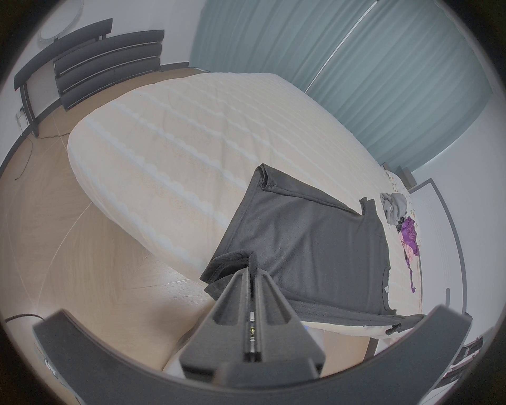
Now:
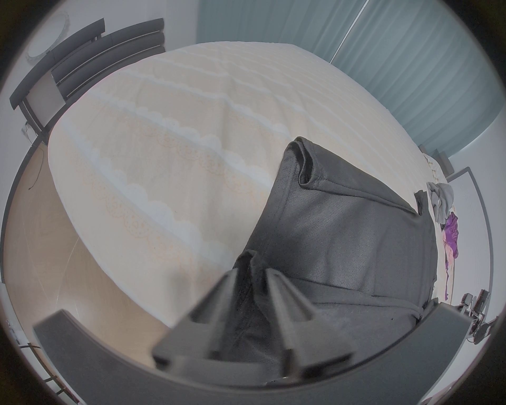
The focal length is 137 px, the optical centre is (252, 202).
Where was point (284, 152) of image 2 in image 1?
[254, 171]
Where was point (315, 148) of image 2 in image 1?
[271, 169]
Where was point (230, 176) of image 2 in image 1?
[226, 182]
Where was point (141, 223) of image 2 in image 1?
[180, 201]
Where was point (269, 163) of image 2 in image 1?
[246, 177]
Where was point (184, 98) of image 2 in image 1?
[196, 132]
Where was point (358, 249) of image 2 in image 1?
[296, 224]
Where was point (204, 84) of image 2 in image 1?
[208, 122]
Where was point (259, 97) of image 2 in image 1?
[242, 135]
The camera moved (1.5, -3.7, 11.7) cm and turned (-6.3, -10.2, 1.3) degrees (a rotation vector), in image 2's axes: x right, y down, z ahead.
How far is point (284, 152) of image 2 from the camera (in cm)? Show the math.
Same point in image 1: (254, 171)
Lens distortion: small
Without the rotation = (254, 171) rotated by (6.3, 10.2, -1.3) degrees = (278, 154)
Disparity in x = 278 - 284 = -6 px, too small to triangulate
Depth ≈ 14.3 cm
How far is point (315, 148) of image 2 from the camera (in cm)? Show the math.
Same point in image 1: (271, 169)
Lens distortion: too large to triangulate
Depth ≈ 13.5 cm
